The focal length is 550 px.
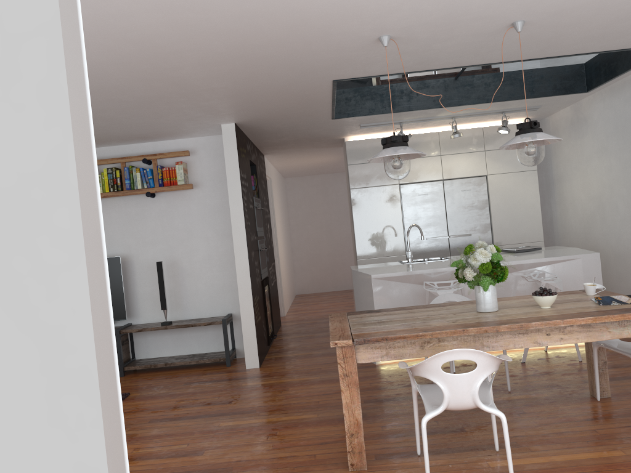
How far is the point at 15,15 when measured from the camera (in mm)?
1111

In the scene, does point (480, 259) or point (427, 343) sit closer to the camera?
point (427, 343)

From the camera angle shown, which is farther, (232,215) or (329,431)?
(232,215)

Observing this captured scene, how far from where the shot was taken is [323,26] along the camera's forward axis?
3149 mm

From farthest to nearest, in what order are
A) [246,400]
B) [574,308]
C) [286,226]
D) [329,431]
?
[286,226] → [246,400] → [329,431] → [574,308]

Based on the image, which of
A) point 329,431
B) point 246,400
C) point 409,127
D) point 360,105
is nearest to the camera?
point 329,431

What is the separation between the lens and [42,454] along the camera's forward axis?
1.12 meters

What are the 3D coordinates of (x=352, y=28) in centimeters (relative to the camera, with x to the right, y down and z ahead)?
(22, -123, 322)

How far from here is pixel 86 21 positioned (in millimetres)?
2750

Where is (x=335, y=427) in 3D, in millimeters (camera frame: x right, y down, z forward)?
(136, 1294, 3708)

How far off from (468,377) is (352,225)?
468 cm

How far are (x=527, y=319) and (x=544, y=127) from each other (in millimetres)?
5000

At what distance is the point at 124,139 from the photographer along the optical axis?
5.82m

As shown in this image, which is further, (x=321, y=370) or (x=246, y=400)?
(x=321, y=370)

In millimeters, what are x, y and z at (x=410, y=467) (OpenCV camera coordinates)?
(517, 1265, 2987)

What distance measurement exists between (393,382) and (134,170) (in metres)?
3.54

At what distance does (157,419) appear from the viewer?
4.24m

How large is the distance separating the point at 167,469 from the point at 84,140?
8.82 feet

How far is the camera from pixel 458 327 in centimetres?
299

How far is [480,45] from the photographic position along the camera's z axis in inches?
150

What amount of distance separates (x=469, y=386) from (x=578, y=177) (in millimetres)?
4624

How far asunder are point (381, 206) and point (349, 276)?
479 cm

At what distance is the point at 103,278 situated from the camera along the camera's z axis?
119cm
